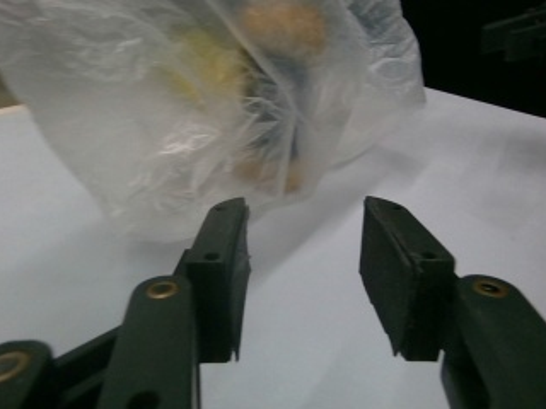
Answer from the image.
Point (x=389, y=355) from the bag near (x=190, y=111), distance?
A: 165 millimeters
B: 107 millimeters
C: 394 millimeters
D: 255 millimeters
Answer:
A: 165 millimeters
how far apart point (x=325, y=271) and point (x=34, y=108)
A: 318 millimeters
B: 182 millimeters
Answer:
B: 182 millimeters
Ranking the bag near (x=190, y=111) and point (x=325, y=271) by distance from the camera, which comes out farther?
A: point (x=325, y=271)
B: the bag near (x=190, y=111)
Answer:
A: point (x=325, y=271)
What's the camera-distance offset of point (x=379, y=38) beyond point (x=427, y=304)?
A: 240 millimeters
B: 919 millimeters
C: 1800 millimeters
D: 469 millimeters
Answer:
A: 240 millimeters
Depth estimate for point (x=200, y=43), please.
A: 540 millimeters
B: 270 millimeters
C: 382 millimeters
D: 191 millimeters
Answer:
D: 191 millimeters
